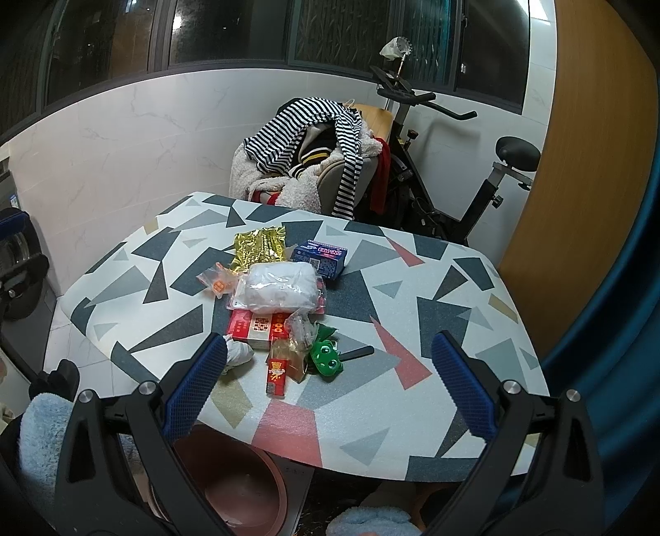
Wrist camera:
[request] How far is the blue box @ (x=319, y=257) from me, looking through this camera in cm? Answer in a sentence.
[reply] The camera's distance to the blue box @ (x=319, y=257) comes out to 44.5 centimeters.
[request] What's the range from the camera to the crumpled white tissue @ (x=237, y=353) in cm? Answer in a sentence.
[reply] Relative to the camera, the crumpled white tissue @ (x=237, y=353) sits at a depth of 29.1 centimeters.
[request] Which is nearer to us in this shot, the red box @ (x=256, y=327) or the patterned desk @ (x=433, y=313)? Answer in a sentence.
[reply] Out of the red box @ (x=256, y=327) and the patterned desk @ (x=433, y=313), closest to the camera is the red box.
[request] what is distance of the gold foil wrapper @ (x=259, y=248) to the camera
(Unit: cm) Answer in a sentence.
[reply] The gold foil wrapper @ (x=259, y=248) lies at roughly 50.2 centimeters from the camera.
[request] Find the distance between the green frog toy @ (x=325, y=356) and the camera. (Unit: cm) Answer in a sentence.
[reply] The camera's distance to the green frog toy @ (x=325, y=356) comes out to 31.0 centimeters.
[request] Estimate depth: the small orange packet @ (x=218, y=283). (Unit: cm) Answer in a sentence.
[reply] By my estimate, the small orange packet @ (x=218, y=283) is 40.5 centimeters from the camera.
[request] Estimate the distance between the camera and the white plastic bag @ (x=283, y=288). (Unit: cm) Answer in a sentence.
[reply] The camera sees the white plastic bag @ (x=283, y=288) at a depth of 35.2 centimeters.
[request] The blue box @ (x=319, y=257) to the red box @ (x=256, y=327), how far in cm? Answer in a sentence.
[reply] The distance from the blue box @ (x=319, y=257) to the red box @ (x=256, y=327) is 16.8 centimeters.
